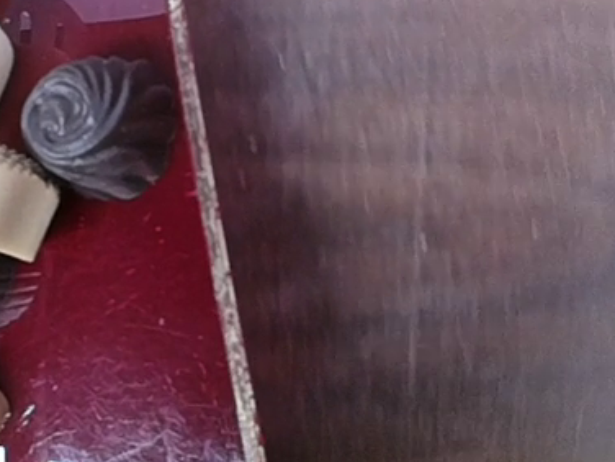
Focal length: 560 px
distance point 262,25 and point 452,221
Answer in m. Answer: 0.052 m
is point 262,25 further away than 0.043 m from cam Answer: yes
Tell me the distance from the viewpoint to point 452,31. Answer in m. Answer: 0.098 m
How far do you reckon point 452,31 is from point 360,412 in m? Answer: 0.073 m
